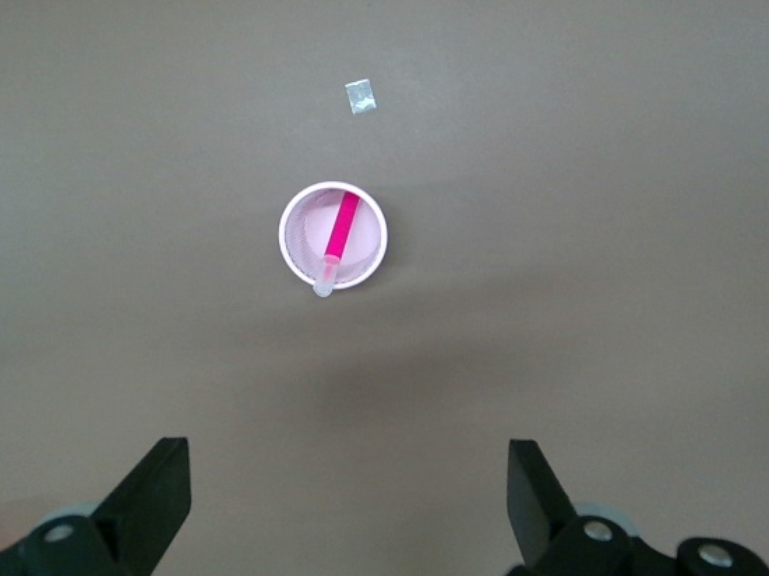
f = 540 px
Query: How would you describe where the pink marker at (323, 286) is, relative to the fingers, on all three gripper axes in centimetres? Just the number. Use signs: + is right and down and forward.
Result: [-4.1, -0.6, 27.9]
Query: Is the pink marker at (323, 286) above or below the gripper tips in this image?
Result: above
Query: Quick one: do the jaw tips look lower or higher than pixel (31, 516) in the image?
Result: higher
